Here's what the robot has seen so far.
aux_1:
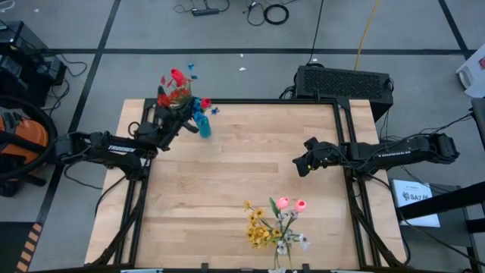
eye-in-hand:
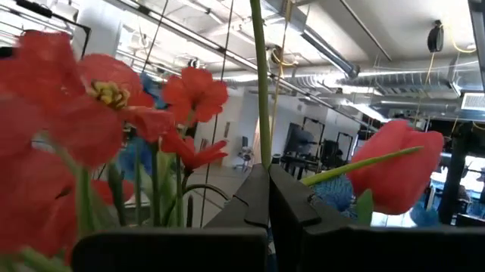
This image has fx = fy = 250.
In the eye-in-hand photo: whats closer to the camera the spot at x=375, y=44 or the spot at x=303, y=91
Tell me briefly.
The spot at x=375, y=44 is nearer.
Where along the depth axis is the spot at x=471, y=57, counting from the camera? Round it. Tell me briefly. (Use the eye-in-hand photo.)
The depth is 3.4 m.
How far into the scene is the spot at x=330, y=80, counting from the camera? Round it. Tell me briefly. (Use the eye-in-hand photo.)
4.9 m from the camera.
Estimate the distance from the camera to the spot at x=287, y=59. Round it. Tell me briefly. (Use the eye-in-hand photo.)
5.0 m, roughly.
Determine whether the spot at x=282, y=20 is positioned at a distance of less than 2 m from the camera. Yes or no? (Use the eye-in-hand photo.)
no
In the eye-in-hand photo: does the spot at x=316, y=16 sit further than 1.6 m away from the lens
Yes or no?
yes
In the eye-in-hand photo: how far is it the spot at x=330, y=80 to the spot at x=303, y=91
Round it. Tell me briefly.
Looks like 0.6 m.
